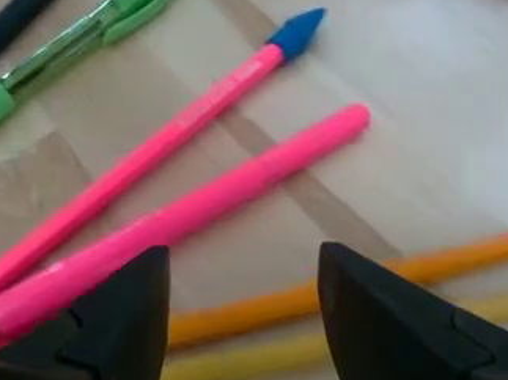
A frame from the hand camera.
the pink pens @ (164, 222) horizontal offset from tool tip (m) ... 0.02 left
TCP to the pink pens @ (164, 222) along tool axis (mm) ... 34
